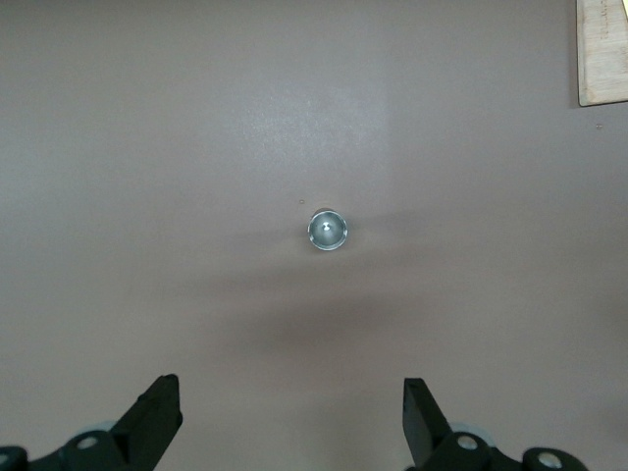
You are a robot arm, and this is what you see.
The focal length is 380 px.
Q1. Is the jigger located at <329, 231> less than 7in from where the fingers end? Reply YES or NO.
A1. NO.

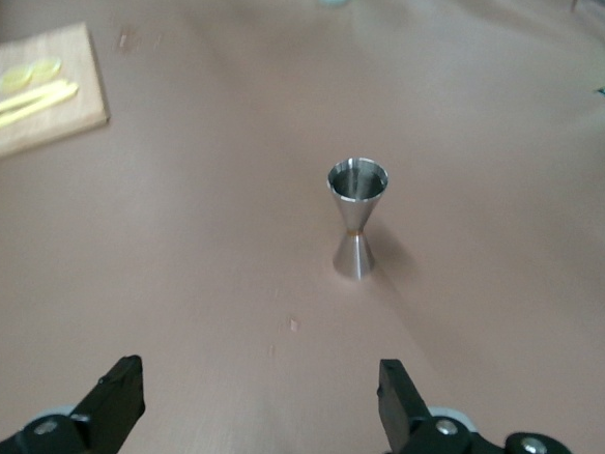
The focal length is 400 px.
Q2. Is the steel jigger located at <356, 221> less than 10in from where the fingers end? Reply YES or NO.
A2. YES.

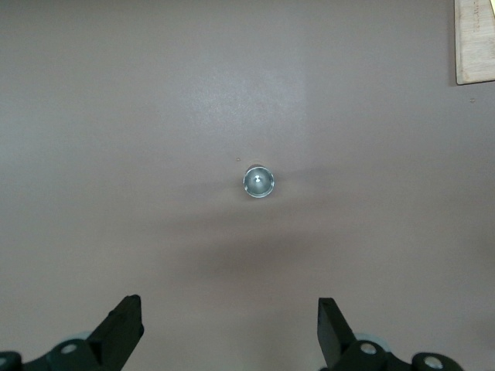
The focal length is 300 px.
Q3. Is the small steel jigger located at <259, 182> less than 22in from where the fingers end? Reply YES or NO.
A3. YES.

